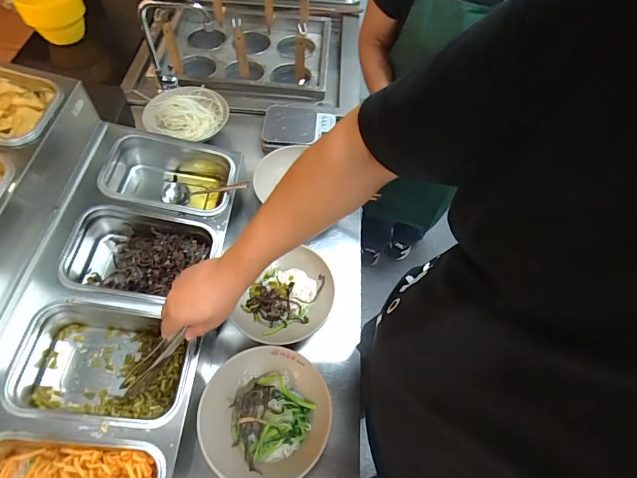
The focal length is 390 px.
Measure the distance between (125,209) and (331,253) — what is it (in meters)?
0.534

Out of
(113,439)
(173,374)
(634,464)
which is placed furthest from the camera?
(173,374)

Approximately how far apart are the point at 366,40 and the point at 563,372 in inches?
37.35

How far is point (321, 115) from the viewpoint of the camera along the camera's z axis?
3.706 ft

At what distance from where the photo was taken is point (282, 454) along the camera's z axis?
2.048 feet

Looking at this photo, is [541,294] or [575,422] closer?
[575,422]

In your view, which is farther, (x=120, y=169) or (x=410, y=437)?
(x=120, y=169)

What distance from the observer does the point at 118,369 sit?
65.4 cm

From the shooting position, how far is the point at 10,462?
0.552 m

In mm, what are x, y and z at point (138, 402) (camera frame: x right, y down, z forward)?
(-295, 267, 632)

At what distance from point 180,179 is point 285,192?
0.515 metres

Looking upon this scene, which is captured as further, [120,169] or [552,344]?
[120,169]

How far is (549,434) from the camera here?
0.242 m

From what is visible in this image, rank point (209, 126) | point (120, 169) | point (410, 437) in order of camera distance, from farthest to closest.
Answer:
point (209, 126), point (120, 169), point (410, 437)

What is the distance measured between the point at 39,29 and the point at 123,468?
1234mm

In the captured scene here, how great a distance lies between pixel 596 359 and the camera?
0.224m

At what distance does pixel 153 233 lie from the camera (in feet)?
2.505

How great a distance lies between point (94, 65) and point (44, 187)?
38.85 inches

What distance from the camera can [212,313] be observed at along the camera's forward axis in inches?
20.70

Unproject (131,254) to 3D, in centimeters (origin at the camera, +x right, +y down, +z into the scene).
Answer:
(-36.1, 3.0, 74.8)

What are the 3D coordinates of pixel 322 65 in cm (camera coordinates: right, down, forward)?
(1.5, -63.5, 141.8)

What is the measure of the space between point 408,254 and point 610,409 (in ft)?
5.498

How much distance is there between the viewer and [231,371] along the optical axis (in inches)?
26.63
